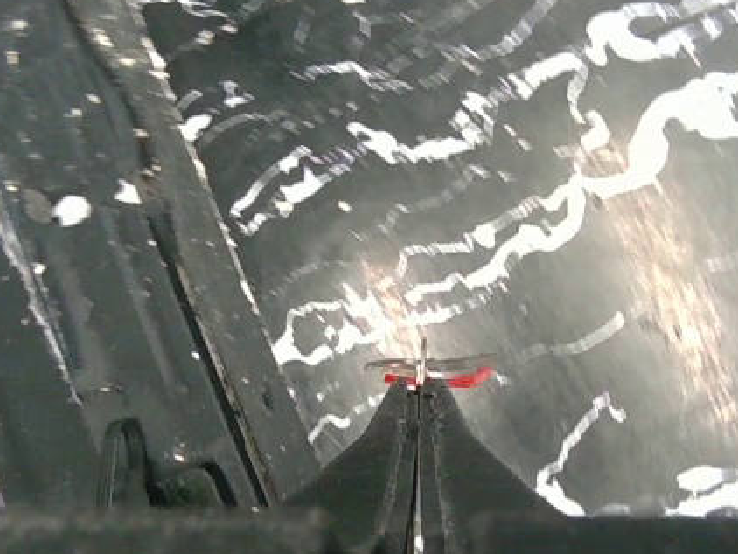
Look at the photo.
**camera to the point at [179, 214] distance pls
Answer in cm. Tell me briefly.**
Depth: 31.6 cm.

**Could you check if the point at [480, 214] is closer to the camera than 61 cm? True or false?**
true

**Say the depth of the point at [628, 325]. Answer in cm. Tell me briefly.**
Close to 25.9 cm.

